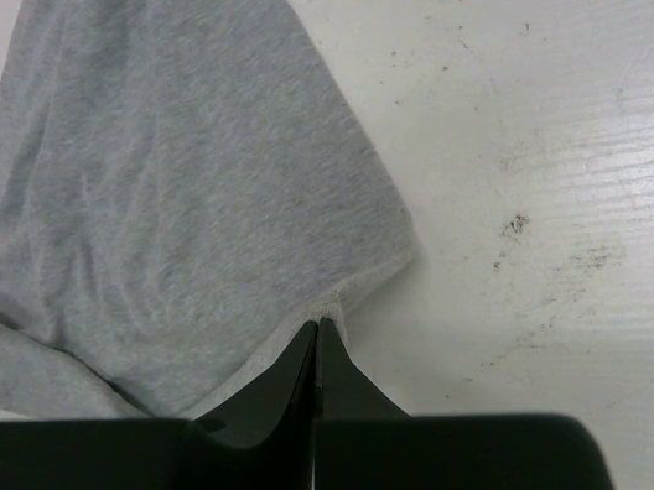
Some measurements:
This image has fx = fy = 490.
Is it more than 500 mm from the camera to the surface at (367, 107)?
No.

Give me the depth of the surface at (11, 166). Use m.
Looks like 0.399 m.

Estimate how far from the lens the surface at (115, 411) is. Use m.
Estimated at 0.312 m.

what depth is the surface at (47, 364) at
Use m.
Somewhere near 0.348 m.

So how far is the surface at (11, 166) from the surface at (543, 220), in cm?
~40.3 cm

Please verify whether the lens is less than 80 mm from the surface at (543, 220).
No.

